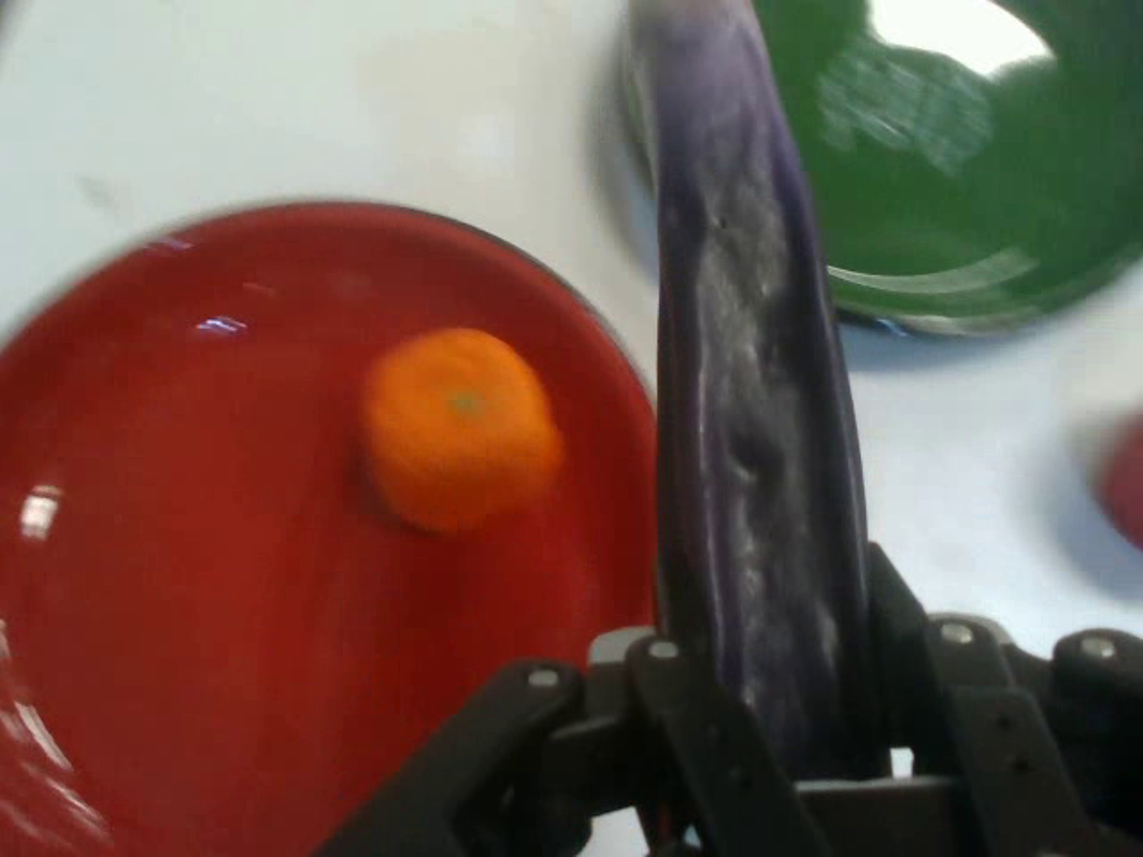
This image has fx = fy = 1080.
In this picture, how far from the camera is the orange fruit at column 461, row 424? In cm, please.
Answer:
~33 cm
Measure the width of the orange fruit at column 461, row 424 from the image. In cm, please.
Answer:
~6 cm
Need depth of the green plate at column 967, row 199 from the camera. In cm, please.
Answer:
~42 cm
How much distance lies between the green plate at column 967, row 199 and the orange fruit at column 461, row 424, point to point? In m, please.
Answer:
~0.22 m
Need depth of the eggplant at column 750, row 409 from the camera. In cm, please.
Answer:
~17 cm
